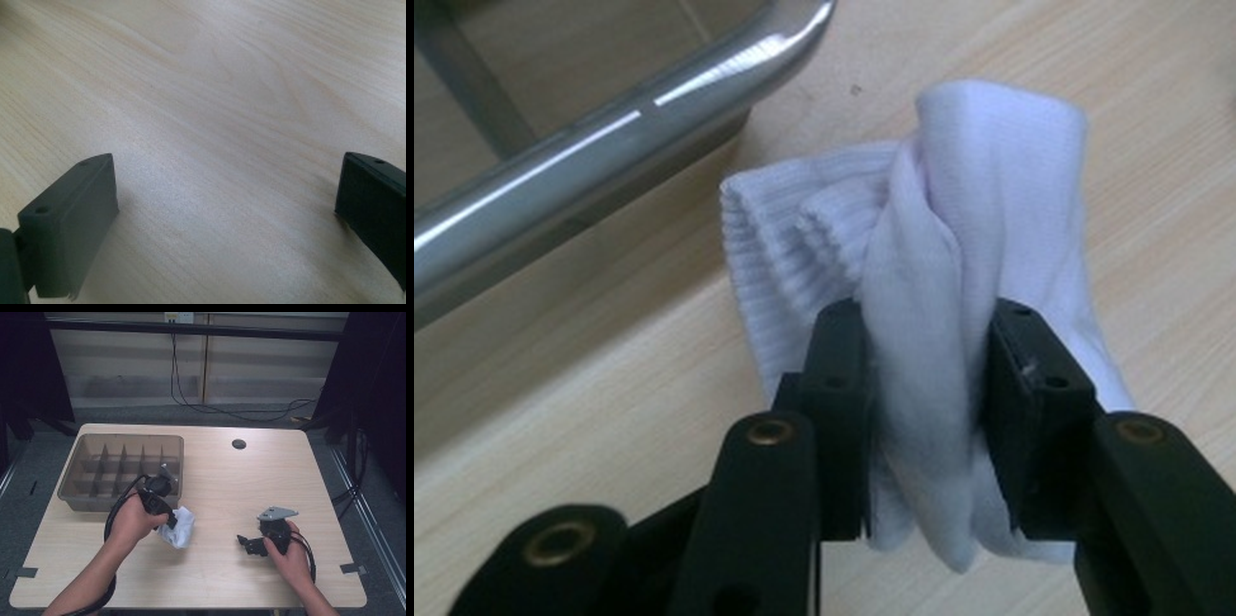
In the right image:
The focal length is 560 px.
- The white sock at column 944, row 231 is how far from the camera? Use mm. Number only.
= 93
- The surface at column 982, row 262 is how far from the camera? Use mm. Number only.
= 92
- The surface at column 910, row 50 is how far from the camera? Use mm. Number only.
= 172
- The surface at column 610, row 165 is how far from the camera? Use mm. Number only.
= 81
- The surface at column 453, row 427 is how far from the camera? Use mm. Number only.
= 155
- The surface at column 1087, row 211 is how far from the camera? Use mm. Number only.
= 184
